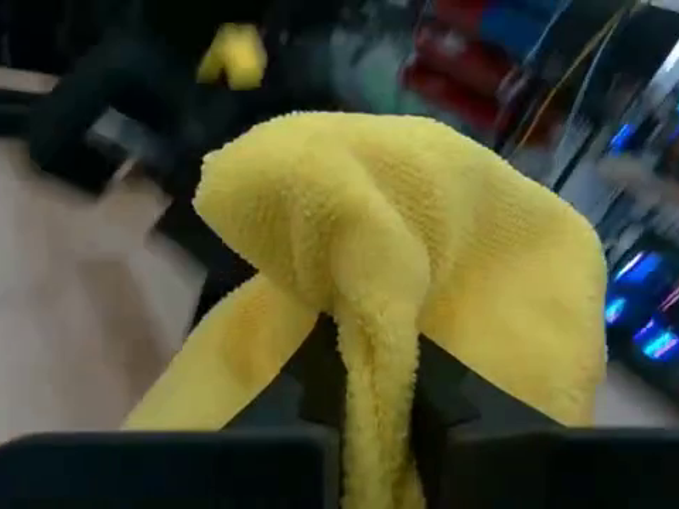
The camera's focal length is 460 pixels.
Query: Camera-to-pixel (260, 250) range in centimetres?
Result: 8.9 centimeters.
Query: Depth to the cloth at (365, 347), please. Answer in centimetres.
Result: 7.6 centimeters.
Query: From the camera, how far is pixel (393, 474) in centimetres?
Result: 7.1 centimeters.
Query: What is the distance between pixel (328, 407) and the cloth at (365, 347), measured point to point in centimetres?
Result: 1.7 centimeters.
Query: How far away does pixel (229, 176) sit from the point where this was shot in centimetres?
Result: 8.6 centimeters.
